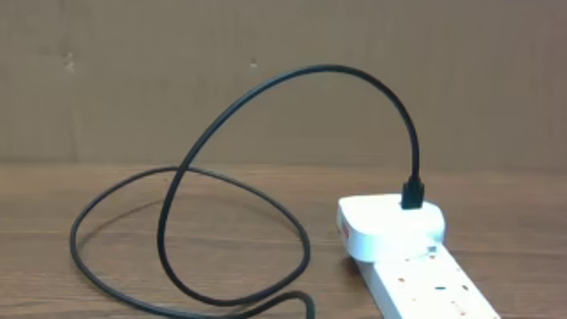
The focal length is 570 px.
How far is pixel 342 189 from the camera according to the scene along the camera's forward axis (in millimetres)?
585

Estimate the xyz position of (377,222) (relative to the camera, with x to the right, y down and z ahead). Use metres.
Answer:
(0.064, 0.045, 0.419)

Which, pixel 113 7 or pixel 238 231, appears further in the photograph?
pixel 113 7

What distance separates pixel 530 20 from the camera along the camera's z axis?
23.37 inches

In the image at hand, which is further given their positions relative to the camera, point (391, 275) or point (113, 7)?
point (113, 7)

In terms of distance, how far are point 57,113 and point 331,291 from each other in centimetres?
35.7

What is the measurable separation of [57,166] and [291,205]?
0.861ft

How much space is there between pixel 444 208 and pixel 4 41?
1.530 ft

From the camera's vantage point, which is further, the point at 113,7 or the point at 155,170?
the point at 155,170

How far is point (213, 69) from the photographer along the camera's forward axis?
1.932 feet

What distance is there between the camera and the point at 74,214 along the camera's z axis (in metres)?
0.507

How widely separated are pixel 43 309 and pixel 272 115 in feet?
1.047

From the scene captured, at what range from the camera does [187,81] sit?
592 millimetres

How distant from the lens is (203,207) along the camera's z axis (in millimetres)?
533

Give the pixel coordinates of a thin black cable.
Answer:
(222,224)

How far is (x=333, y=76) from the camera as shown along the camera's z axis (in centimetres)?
60.1

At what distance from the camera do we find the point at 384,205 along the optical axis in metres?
0.435

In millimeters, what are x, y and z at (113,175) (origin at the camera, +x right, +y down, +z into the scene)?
(-181, 16, 589)
